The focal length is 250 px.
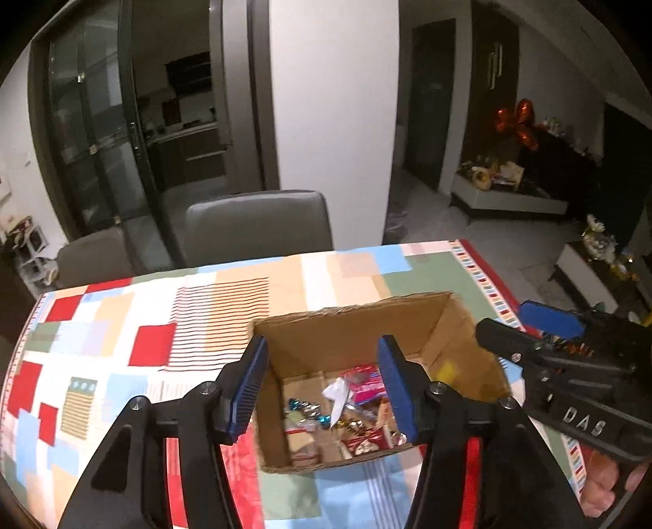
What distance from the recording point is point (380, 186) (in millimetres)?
1294

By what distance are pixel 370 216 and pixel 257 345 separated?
1.398 meters

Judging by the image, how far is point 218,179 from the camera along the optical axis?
2857 mm

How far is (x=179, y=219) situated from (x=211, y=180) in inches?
38.43

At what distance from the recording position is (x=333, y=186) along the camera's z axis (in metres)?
1.254

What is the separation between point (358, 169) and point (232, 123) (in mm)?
736

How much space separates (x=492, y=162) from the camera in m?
1.892

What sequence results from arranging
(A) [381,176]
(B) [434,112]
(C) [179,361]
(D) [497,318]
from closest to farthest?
(C) [179,361] → (D) [497,318] → (A) [381,176] → (B) [434,112]

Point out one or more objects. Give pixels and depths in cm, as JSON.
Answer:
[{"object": "white wrapper", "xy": [340, 393], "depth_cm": 30.8}]

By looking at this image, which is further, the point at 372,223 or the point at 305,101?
the point at 372,223

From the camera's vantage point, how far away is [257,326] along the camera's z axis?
240mm

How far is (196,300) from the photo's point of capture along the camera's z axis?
0.460 metres

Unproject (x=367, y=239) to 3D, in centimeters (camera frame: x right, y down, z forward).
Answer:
(27.7, -23.4, 153.3)

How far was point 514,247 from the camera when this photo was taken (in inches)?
70.77

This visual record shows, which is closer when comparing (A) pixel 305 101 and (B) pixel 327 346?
(B) pixel 327 346

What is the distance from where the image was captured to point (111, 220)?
1.148 m

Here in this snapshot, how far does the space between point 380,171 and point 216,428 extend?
135.6cm

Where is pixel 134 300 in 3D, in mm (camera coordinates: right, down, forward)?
(-435, 54, 458)
